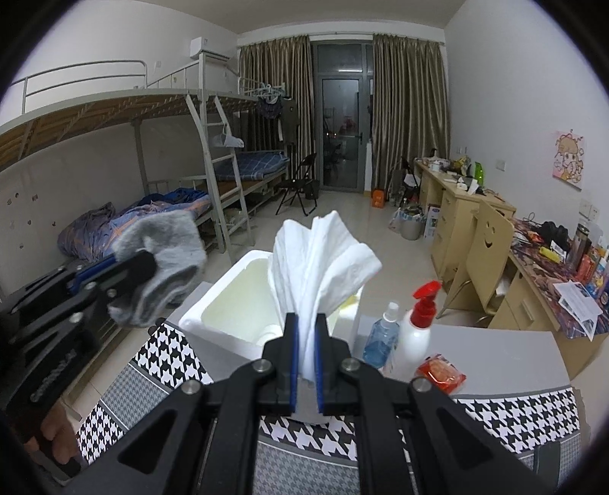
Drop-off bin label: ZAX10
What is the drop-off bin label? The drop-off bin label is ZAX10.
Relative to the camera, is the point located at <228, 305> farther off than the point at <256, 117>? no
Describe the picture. Gripper jaws hold a white cloth over a table with a white bin and bottles, in a dorm-like room with bunk beds and desks.
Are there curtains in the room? Yes, there are curtains at the far end of the room.
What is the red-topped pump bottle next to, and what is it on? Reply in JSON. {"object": "red-topped pump bottle", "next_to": "clear blue bottle", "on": "table"}
